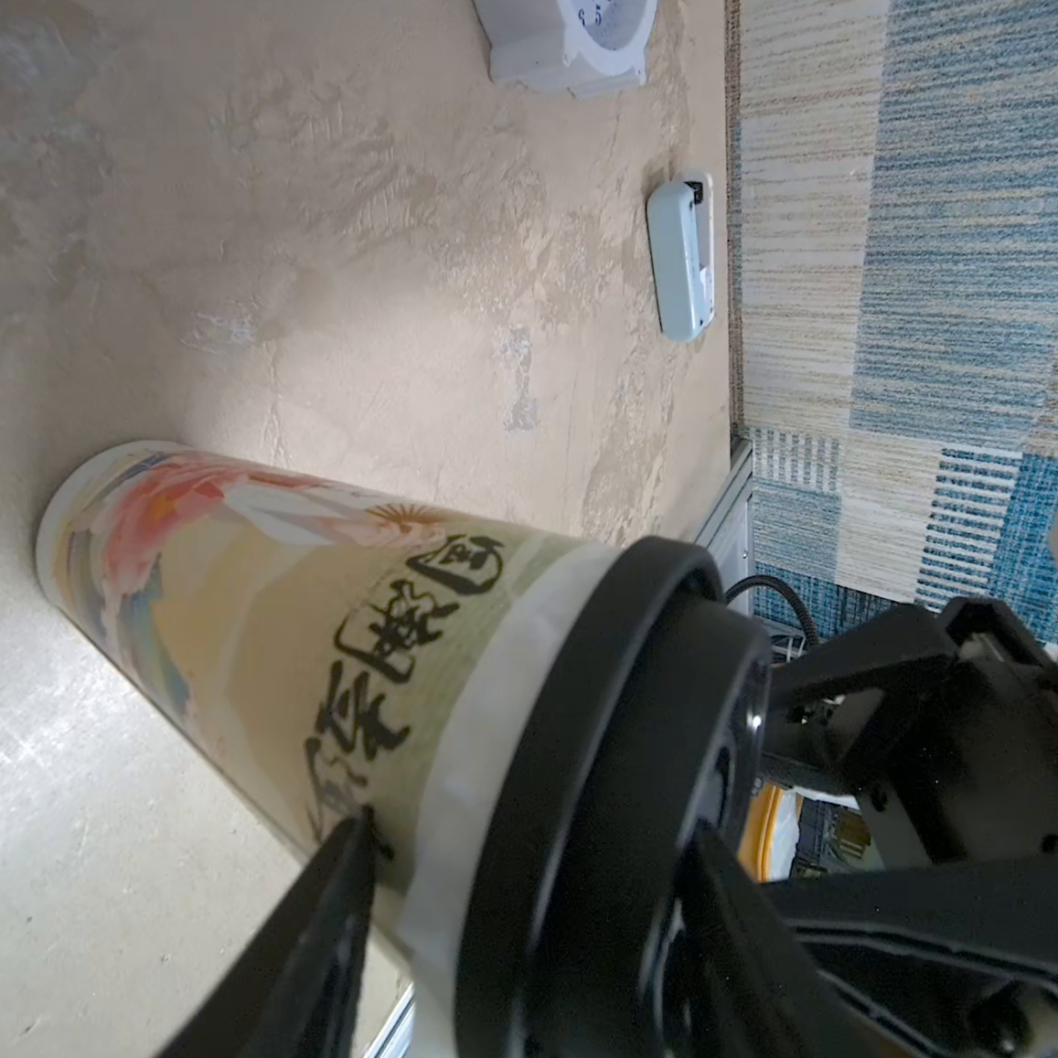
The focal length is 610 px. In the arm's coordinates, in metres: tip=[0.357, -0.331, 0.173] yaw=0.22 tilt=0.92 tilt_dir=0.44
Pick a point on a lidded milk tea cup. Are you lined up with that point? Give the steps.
Lidded milk tea cup: at (267, 638)
Where the gripper would land, going straight down: (124, 583)
Gap right in the picture ≈ -0.011 m, after correcting for the viewing angle (in raw pixels, the point is right of the landing spot)
Gap up in the picture ≈ 0.023 m, after correcting for the viewing angle (in raw pixels, the point is below the landing spot)
Picture right, in the arm's axes = (cos(yaw), sin(yaw)) = (cos(0.22), sin(0.22)) = (0.976, 0.218)
Picture up, in the arm's axes = (-sin(yaw), cos(yaw)) = (-0.218, 0.976)
Move = gap right × picture right + gap up × picture up = -0.011 × (0.976, 0.218) + 0.023 × (-0.218, 0.976) = (-0.016, 0.020) m
Target = tip + move = (0.357, -0.331) + (-0.016, 0.020) = (0.341, -0.311) m
Length of the move = √((-0.016)² + 0.020²) = 0.026 m
Lined up (within 0.02 m)? 0.026 ≥ 0.02, so no
